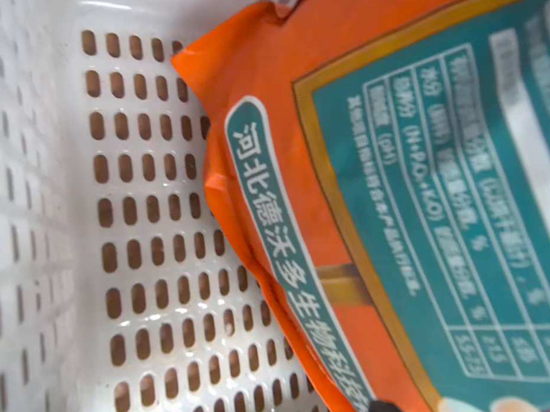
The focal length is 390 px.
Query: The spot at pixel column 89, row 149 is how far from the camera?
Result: That's 152 mm.
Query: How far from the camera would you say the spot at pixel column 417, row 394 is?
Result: 146 mm or so.
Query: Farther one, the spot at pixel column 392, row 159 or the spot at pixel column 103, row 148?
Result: The more distant is the spot at pixel column 103, row 148.
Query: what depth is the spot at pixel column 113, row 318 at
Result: About 159 mm.
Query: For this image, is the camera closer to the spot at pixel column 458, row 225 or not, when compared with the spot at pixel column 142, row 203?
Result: Yes
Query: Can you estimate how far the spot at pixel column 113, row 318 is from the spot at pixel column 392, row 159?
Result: Estimated: 121 mm.
